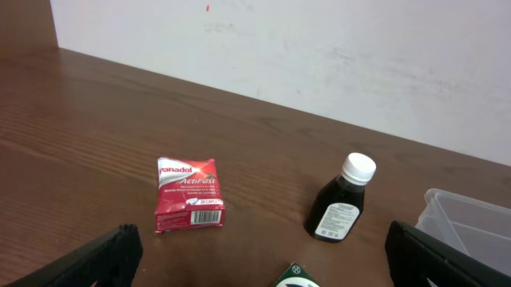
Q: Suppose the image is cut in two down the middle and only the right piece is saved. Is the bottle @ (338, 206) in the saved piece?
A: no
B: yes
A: B: yes
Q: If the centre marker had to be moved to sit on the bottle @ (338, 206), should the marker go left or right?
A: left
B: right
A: B: right
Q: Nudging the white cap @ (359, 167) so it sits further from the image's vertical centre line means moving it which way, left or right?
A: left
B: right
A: B: right
